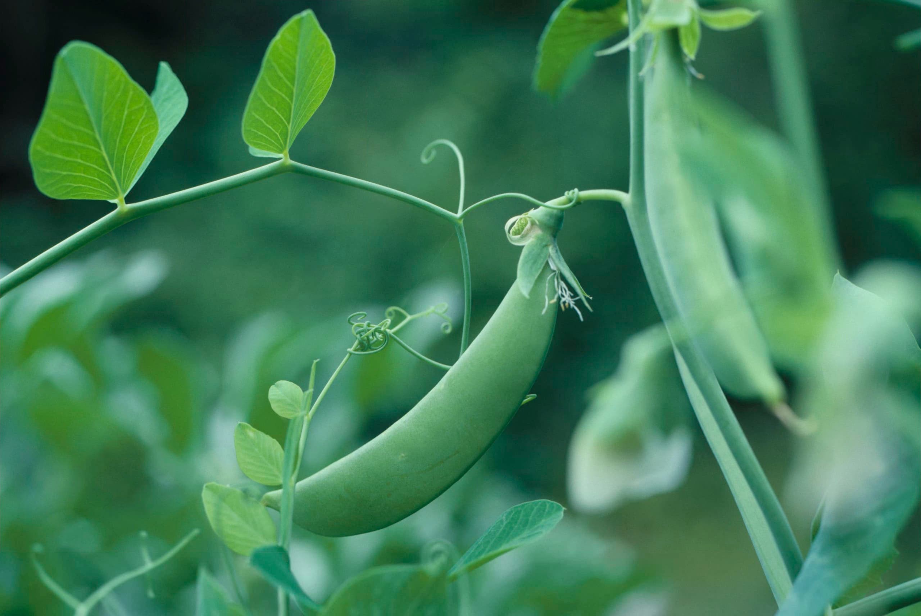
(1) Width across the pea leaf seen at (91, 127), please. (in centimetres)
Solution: 2.5 cm
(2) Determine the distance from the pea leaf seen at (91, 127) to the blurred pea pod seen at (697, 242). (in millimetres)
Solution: 104 mm
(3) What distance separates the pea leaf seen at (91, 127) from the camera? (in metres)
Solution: 0.168 m
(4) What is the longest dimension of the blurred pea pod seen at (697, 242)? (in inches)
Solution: 2.5 in
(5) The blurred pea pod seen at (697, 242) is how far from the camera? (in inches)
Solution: 6.8 in
